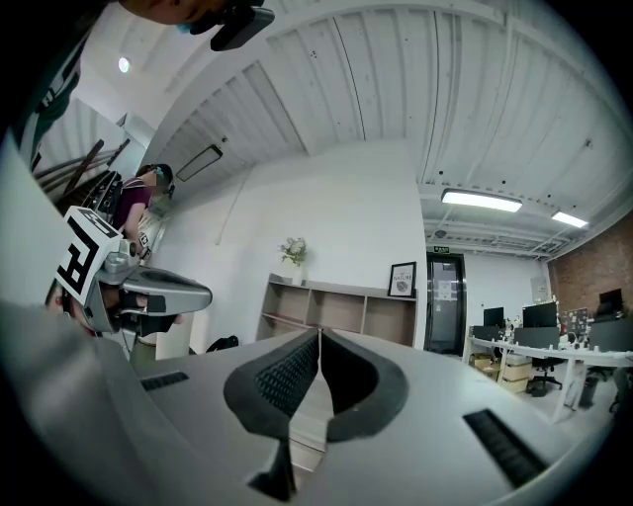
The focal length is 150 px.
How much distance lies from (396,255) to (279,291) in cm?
83.9

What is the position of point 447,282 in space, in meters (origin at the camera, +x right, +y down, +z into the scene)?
(3.147, 0.683, 2.952)

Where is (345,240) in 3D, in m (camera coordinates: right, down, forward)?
(0.189, -0.097, 1.042)

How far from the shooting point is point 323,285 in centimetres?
97.8

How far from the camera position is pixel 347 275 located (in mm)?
952

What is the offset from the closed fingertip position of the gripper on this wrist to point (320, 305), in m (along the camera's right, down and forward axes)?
(0.019, 0.281, 0.825)

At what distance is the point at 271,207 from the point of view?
143.5cm

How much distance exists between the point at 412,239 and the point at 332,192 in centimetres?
76.0

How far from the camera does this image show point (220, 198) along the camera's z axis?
1.96 metres

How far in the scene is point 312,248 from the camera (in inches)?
43.70

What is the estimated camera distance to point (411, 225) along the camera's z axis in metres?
0.92

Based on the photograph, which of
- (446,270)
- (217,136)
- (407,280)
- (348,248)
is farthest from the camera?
(446,270)

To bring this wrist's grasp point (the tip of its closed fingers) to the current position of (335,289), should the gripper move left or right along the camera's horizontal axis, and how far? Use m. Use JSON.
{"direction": "right", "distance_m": 0.115}

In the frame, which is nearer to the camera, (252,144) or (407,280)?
(407,280)

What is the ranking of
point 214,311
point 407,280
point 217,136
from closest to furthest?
point 407,280, point 214,311, point 217,136

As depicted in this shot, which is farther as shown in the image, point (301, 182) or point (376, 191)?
point (301, 182)

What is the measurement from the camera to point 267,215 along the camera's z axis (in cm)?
140.8

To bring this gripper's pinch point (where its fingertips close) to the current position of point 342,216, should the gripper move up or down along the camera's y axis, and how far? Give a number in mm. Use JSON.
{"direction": "up", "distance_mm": 342}

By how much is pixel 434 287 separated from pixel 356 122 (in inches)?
147.12

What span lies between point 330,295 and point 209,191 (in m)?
2.88

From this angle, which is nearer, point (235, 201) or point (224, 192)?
point (235, 201)

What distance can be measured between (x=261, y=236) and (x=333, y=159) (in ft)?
3.58

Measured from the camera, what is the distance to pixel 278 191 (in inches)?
59.01

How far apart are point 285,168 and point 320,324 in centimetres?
171.0

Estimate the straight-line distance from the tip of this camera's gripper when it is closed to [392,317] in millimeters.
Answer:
848

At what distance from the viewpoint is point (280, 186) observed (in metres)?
1.52

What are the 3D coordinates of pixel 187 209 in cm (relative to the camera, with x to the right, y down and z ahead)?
(-273.6, -94.4, 243.1)
